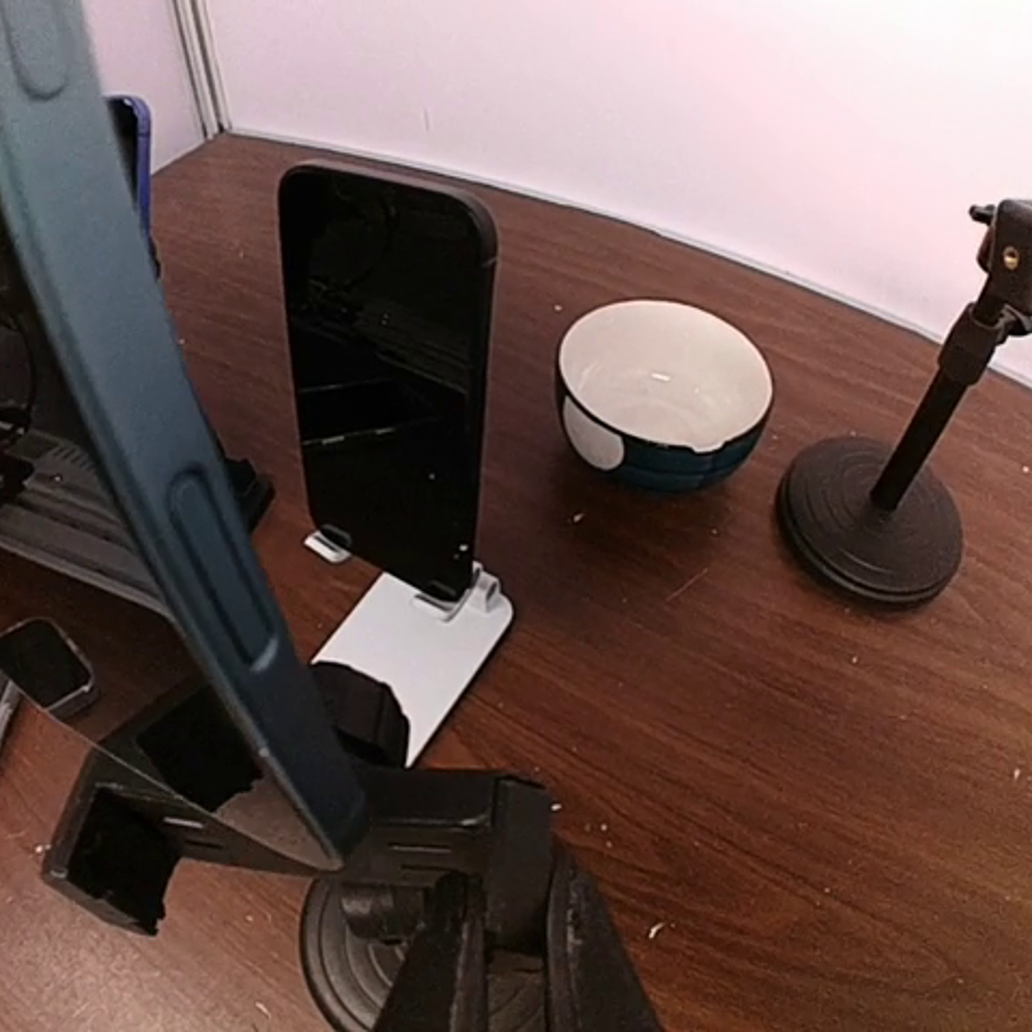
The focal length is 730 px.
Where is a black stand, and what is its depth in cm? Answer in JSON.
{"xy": [867, 517], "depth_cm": 35.5}
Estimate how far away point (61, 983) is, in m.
0.228
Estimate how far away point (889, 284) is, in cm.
50.0
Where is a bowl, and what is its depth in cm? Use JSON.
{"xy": [661, 388], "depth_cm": 40.4}
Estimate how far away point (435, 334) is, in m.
0.194
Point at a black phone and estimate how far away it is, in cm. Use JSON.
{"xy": [390, 256], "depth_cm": 18.7}
